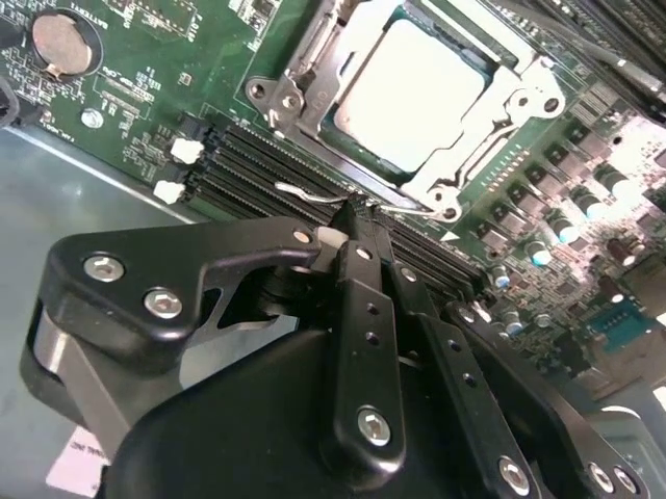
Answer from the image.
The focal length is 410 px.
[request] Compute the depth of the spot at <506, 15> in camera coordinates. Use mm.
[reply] Approx. 136 millimeters.
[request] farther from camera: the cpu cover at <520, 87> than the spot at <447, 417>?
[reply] Yes.
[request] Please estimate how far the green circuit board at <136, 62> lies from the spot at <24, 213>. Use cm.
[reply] Approx. 6.7 centimeters.
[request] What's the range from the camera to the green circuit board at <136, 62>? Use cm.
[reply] Approx. 15.2 centimeters.
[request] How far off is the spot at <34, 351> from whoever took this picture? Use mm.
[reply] Approx. 74 millimeters.
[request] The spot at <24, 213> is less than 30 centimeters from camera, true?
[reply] Yes.
